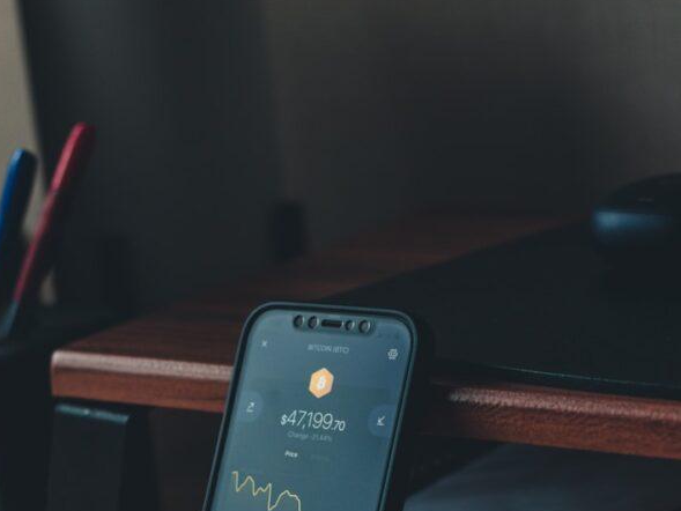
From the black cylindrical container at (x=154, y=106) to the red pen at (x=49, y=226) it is 12.8 centimetres.
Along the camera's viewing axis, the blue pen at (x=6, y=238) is 98.7 centimetres out.
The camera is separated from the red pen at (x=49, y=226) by 98.4 centimetres.
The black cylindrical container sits 109.0 centimetres from the camera.
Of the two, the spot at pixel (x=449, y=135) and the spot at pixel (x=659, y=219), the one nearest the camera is the spot at pixel (x=659, y=219).
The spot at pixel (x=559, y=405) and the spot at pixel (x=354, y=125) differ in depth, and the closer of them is the spot at pixel (x=559, y=405).
